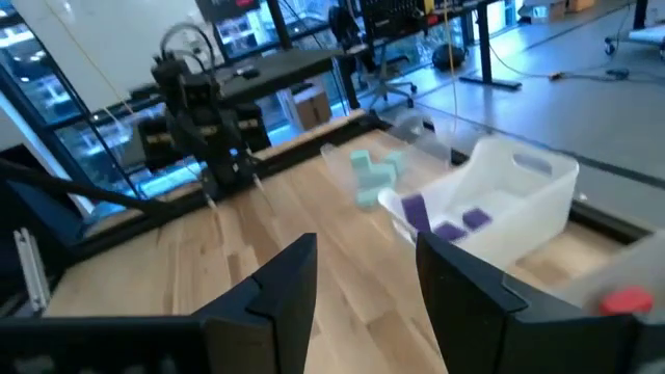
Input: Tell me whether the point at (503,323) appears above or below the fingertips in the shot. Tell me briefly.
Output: The point at (503,323) appears below the fingertips in the shot.
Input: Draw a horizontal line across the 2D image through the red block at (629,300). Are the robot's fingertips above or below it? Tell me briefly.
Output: In the 2D image, the robot's fingertips are above the red block at (629,300).
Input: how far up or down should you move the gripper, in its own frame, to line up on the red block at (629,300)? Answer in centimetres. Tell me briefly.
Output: Should be 10.4cm down.
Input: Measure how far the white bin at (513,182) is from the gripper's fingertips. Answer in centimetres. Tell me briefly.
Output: Estimated at 41.8cm.
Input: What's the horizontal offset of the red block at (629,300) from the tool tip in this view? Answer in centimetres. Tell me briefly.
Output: About 19.8cm to the right, I think.
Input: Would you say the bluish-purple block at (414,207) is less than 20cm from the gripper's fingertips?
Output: Nope.
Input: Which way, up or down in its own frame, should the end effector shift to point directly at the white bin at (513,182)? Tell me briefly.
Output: Go down.
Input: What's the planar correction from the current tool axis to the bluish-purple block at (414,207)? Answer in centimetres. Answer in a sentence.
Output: It's 7.6cm to the right and 10.4cm down in the gripper's frame.
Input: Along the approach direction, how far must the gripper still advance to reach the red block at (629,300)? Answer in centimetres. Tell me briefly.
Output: Around 10.1cm forward.
